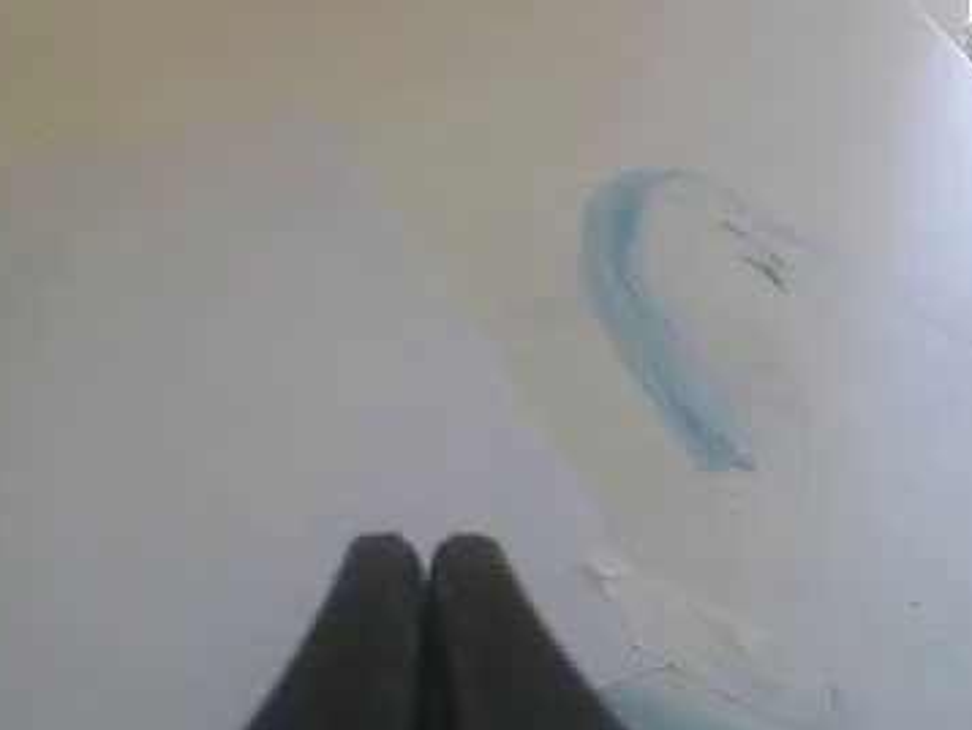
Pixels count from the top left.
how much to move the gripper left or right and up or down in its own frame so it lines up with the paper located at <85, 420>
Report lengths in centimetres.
8.7 centimetres to the left / 9.5 centimetres down

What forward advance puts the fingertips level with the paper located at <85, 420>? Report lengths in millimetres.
roughly 240 millimetres

